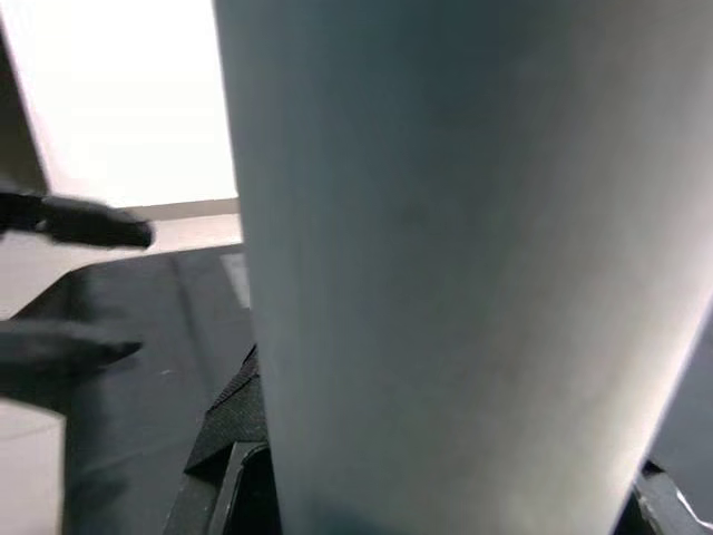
i need the depth for point 47,498
Options: 44 millimeters | 20 millimeters | 96 millimeters | 210 millimeters
-> 210 millimeters
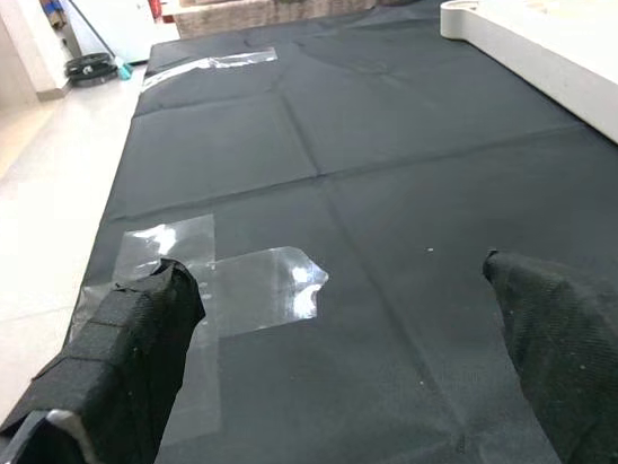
i need the depth for point 176,0
Options: 1176 millimeters | 1790 millimeters
-> 1176 millimeters
